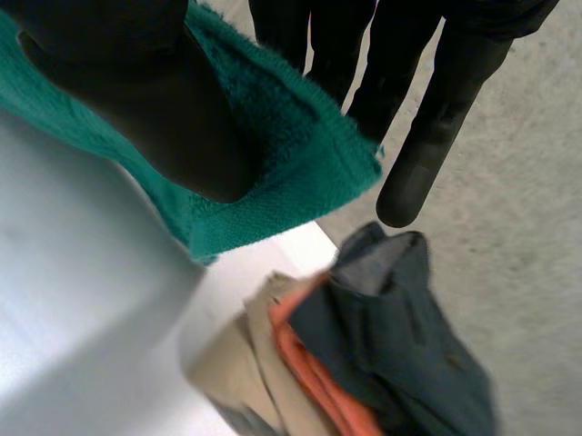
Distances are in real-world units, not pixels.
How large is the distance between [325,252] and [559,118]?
441 mm

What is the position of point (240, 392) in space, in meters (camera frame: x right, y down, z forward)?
(-0.043, 0.161, 0.323)

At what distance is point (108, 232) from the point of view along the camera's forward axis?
37.9cm

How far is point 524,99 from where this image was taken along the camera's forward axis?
55.8cm

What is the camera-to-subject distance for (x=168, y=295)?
38.5cm

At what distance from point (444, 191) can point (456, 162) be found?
55 mm

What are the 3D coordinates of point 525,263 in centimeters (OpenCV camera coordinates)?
(42.0, 8.7, 62.8)

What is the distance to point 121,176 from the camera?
438mm

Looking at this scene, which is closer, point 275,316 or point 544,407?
point 275,316

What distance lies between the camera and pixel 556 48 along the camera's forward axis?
52.6 centimetres

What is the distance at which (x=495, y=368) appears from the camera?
70.2cm

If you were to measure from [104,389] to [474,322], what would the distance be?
0.655 metres

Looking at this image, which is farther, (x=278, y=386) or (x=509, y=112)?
(x=509, y=112)

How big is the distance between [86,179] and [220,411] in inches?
11.28

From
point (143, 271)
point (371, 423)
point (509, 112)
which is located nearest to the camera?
point (371, 423)

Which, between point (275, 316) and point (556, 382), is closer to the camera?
point (275, 316)

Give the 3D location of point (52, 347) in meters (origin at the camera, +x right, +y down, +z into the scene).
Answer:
(-0.187, 0.105, 0.282)

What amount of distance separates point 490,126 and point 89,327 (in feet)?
2.058

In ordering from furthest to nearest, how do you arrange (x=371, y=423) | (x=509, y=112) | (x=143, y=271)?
(x=509, y=112) → (x=143, y=271) → (x=371, y=423)

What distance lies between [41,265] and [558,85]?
2.324ft

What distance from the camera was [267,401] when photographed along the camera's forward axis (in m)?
0.322

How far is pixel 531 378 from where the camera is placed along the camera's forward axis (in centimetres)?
68.1

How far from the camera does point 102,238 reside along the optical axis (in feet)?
1.214
